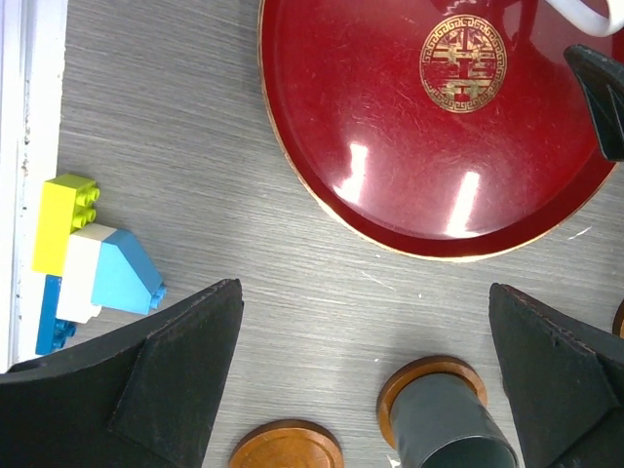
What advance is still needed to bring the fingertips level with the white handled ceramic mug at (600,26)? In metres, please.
0.190
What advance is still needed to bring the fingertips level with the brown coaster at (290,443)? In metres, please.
0.021
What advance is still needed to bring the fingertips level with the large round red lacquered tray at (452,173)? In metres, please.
0.179
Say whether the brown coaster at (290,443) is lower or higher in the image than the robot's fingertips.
Lower
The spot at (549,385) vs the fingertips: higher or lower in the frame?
Lower
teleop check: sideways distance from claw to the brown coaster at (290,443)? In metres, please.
0.073 to the left
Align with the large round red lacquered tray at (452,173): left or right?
right
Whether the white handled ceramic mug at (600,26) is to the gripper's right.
Yes
